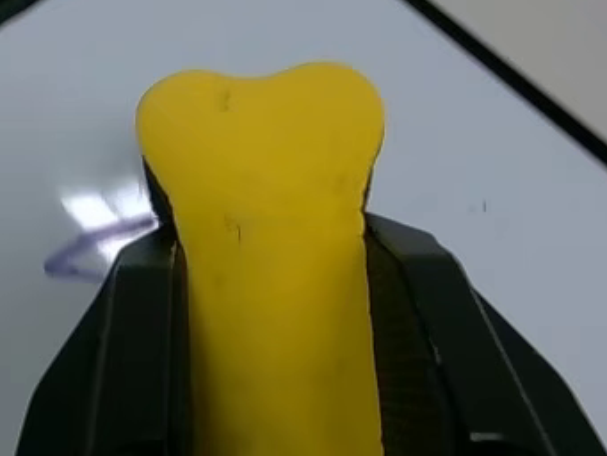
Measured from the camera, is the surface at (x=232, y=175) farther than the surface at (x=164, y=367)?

Yes.

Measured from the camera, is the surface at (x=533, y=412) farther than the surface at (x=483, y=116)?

No.

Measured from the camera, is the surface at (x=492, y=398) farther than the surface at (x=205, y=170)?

No.

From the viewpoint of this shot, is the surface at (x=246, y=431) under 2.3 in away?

No.

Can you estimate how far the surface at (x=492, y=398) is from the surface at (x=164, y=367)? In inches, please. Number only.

1.2

